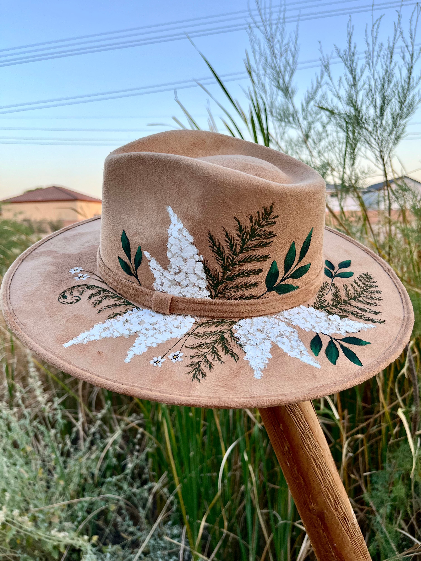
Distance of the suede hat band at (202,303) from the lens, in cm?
Around 38.2 centimeters

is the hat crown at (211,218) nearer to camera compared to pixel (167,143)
Yes

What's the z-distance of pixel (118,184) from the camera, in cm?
Around 40.5 centimeters

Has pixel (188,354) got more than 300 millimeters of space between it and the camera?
Yes

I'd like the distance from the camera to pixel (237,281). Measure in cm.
Around 38.4 centimeters

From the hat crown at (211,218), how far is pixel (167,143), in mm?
Around 132 millimeters

